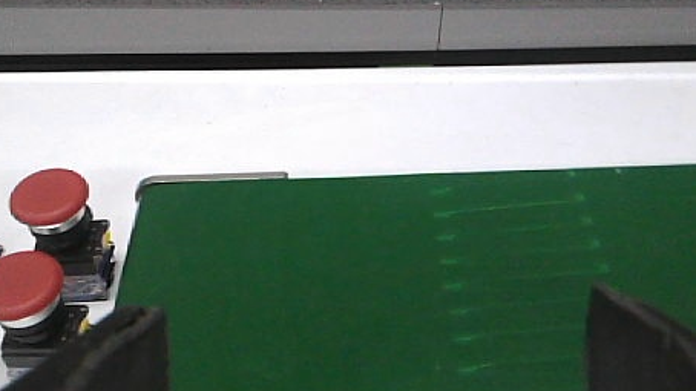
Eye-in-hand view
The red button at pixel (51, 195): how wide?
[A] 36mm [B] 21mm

A

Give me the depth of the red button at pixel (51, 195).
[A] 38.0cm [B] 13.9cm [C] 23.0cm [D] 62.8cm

A

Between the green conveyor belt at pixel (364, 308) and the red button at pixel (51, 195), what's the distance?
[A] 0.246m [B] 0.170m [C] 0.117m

B

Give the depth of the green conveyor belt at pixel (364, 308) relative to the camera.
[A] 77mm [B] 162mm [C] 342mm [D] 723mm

C

